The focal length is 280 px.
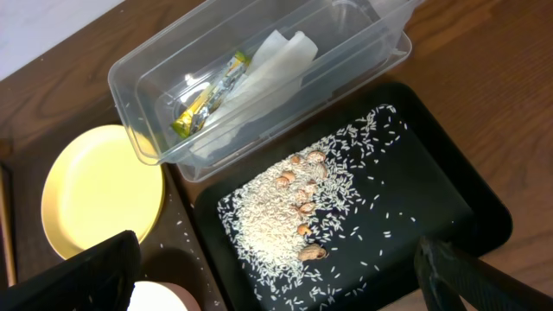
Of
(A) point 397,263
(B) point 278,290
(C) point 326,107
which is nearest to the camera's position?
(A) point 397,263

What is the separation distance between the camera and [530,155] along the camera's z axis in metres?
0.287

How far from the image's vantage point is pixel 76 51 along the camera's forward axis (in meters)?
0.461

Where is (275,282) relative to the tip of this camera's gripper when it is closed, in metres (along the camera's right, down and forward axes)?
(0.002, 0.108, 0.219)

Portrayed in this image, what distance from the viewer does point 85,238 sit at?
0.373m

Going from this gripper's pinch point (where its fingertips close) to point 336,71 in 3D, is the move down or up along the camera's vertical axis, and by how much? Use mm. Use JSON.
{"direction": "up", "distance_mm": 124}

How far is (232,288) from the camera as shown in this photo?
0.317 meters

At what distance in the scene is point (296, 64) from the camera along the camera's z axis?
338 millimetres

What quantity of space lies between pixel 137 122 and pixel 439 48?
356 millimetres

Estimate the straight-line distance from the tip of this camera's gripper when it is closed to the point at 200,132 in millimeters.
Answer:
193

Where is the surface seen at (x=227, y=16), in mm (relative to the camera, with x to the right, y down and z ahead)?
(-53, -157, 319)

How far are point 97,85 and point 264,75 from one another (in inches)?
11.04

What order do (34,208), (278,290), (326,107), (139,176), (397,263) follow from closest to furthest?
(397,263)
(278,290)
(326,107)
(139,176)
(34,208)

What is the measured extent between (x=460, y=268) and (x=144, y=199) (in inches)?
14.42

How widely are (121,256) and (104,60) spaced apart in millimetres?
460

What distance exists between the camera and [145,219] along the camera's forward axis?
359 millimetres

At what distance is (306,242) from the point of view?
314 mm

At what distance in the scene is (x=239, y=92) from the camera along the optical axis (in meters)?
0.347

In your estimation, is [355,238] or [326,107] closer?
[355,238]

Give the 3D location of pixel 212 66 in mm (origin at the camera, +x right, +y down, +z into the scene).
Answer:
(-81, -116, 366)

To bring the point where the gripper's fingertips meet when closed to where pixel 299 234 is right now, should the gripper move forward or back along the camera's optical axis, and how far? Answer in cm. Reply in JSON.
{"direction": "forward", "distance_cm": 22.3}

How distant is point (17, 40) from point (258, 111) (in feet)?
1.446

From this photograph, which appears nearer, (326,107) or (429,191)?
(429,191)

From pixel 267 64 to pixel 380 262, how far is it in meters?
0.260

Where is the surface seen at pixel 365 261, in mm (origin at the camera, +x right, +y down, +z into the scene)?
(97, 114, 297)

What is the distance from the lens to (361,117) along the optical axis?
1.091 feet

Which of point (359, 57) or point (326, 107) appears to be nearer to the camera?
point (359, 57)
